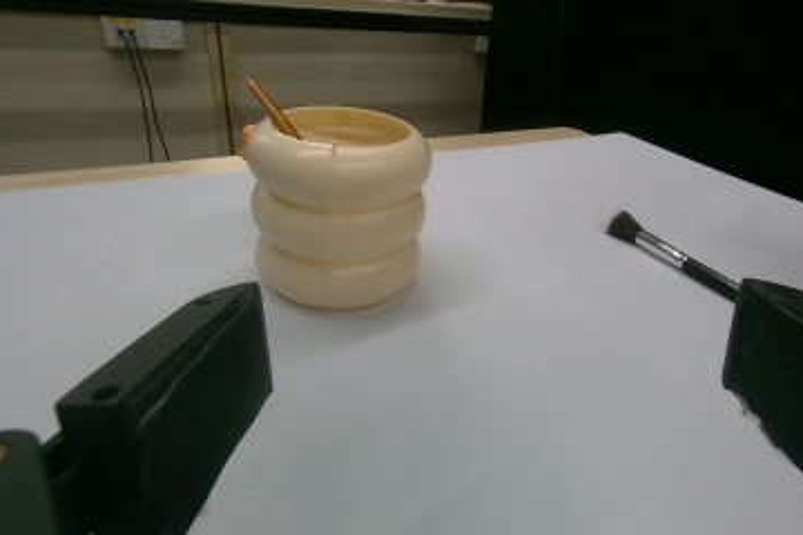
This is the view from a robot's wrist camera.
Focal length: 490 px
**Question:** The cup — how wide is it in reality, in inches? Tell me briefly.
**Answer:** Something like 3.8 inches.

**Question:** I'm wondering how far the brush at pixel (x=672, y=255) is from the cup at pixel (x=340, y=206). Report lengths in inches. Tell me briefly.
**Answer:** Estimated: 10.8 inches.

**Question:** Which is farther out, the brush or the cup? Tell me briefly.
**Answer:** The brush, it's more distant.

